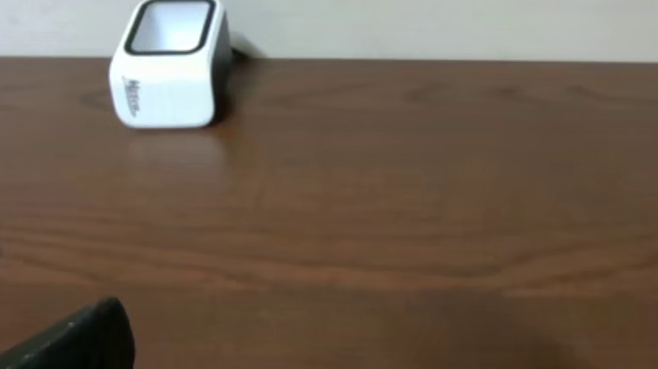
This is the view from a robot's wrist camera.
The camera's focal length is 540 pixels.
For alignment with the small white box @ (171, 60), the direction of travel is left.
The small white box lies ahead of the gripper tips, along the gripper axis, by 37.0 cm.
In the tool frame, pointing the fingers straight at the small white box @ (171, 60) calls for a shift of 18.8 cm left and 5.5 cm down.
